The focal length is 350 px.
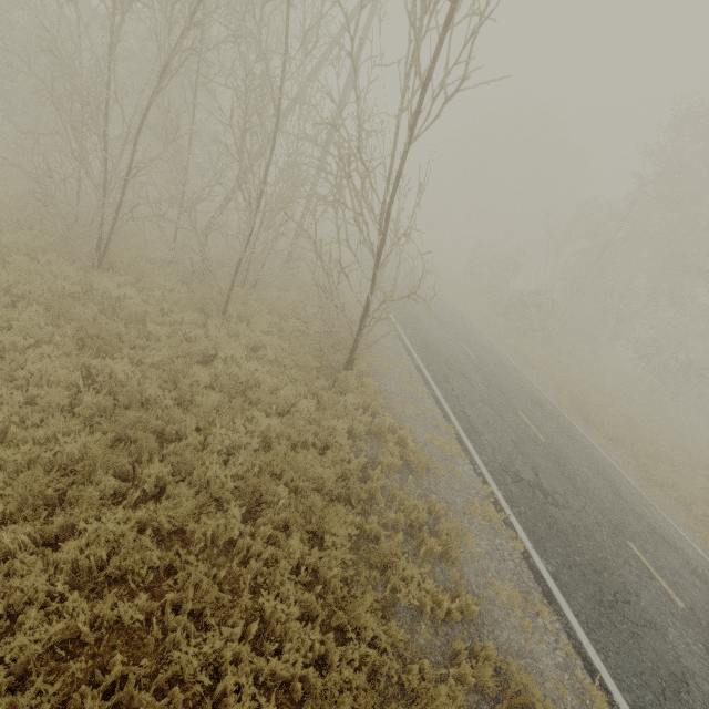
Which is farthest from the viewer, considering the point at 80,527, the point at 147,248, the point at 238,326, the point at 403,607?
the point at 147,248

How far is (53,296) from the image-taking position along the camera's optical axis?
807cm

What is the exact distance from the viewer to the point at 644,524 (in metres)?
10.2

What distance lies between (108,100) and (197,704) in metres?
11.2

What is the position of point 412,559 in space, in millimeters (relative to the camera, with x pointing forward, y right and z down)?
(6336, 1039, 3673)

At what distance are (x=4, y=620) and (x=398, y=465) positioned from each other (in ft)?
20.7

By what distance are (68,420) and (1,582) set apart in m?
2.33

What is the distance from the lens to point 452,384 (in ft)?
42.1

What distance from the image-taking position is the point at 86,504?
477 cm

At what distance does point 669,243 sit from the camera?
23297mm

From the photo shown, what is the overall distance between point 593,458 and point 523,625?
340 inches

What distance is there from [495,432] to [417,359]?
391cm

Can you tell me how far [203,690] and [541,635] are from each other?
216 inches

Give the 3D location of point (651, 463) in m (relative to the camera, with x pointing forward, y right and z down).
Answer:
(14.40, 12.08, 4.43)

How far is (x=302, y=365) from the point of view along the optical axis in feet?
31.8

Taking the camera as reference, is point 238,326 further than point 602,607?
Yes

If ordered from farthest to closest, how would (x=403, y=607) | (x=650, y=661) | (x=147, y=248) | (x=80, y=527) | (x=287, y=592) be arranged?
(x=147, y=248) → (x=650, y=661) → (x=403, y=607) → (x=287, y=592) → (x=80, y=527)

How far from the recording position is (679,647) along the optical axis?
22.5 ft

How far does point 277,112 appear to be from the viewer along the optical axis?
7652 mm

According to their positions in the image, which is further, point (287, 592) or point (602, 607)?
point (602, 607)

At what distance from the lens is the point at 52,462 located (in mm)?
5242

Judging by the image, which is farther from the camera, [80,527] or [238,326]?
[238,326]
